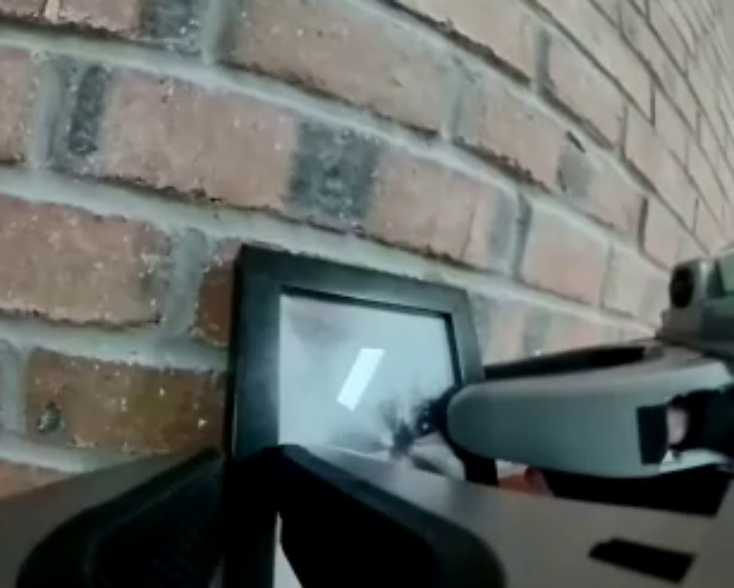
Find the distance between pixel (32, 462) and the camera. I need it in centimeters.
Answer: 10.4 centimeters.
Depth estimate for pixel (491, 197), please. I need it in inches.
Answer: Depth: 7.8 inches.
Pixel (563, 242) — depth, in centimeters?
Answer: About 24.2 centimeters from the camera.
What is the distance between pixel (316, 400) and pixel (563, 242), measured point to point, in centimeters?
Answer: Roughly 20.2 centimeters.
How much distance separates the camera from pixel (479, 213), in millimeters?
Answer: 197 millimeters from the camera.
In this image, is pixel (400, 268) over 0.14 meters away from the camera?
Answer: yes
